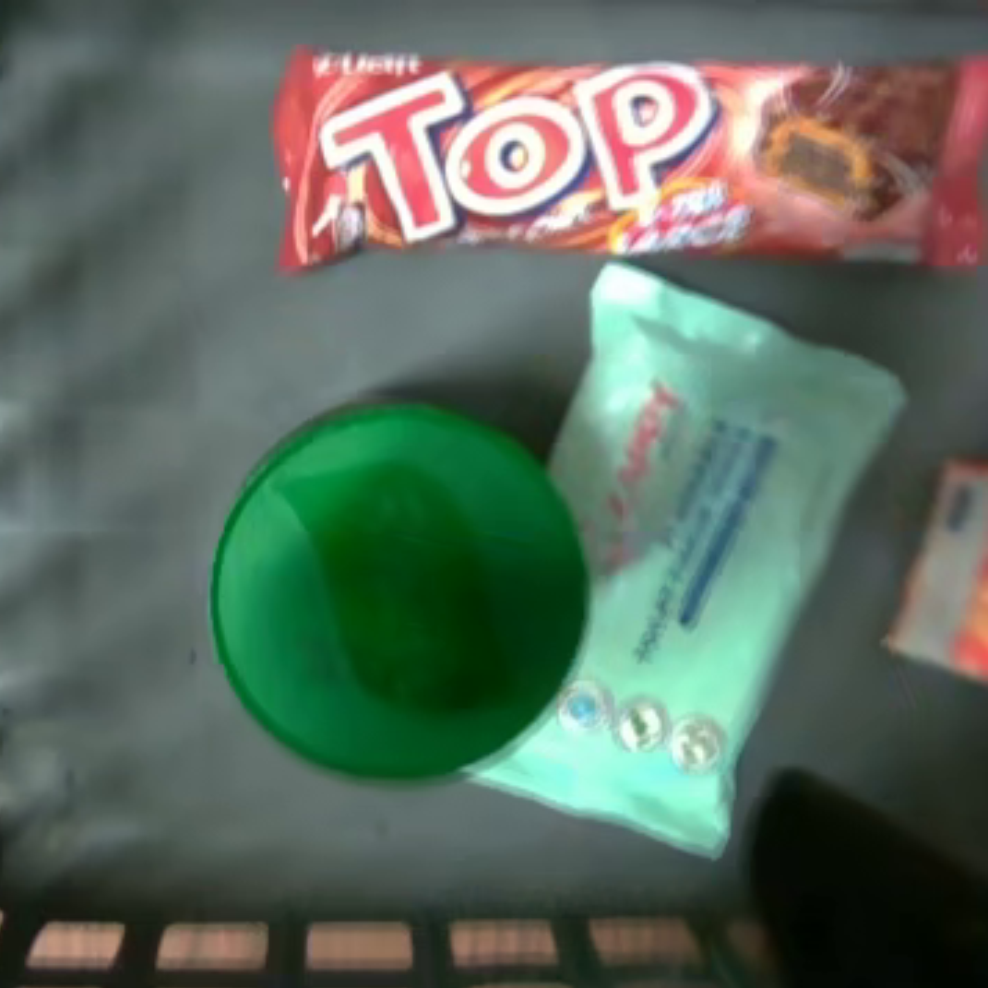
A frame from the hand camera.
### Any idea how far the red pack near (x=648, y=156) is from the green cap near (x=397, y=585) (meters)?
0.13

